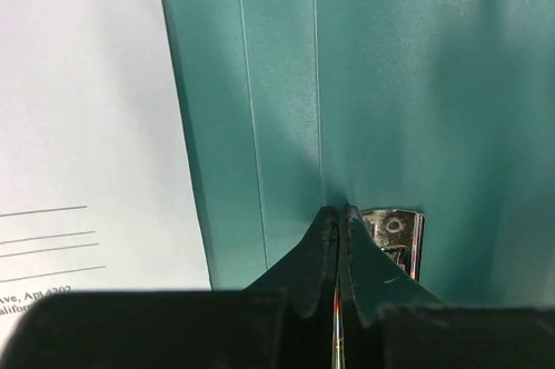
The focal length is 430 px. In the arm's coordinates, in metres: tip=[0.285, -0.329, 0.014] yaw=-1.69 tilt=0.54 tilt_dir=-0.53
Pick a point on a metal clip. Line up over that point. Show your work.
Metal clip: at (397, 231)
Spot straight below the gripper: (335, 217)
Offset right in the image: about 0.022 m
Offset up in the image: about -0.006 m
Image right, in the arm's axes = (cos(yaw), sin(yaw)) = (cos(-1.69), sin(-1.69)) = (-0.119, -0.993)
Image up, in the arm's axes = (-sin(yaw), cos(yaw)) = (0.993, -0.119)
Move = offset right * image right + offset up * image up = 0.022 * (-0.119, -0.993) + (-0.006) * (0.993, -0.119) = (-0.009, -0.021) m
New position = tip + move = (0.285, -0.329) + (-0.009, -0.021) = (0.276, -0.350) m
Distance to move = sqrt((-0.009)^2 + (-0.021)^2) = 0.023 m
Lined up already (within 0.02 m)? 0.023 >= 0.02, so no
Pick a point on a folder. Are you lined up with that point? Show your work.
Folder: at (475, 61)
Spot straight below the gripper: (335, 217)
Offset right in the image: about 0.044 m
Offset up in the image: about 0.053 m
Image right, in the arm's axes = (cos(yaw), sin(yaw)) = (cos(-1.69), sin(-1.69)) = (-0.119, -0.993)
Image up, in the arm's axes = (-sin(yaw), cos(yaw)) = (0.993, -0.119)
Move = offset right * image right + offset up * image up = 0.044 * (-0.119, -0.993) + 0.053 * (0.993, -0.119) = (0.047, -0.050) m
New position = tip + move = (0.285, -0.329) + (0.047, -0.050) = (0.332, -0.379) m
Distance to move = sqrt(0.047^2 + (-0.050)^2) = 0.069 m
Lined up (within 0.02 m)? 0.069 >= 0.02, so no
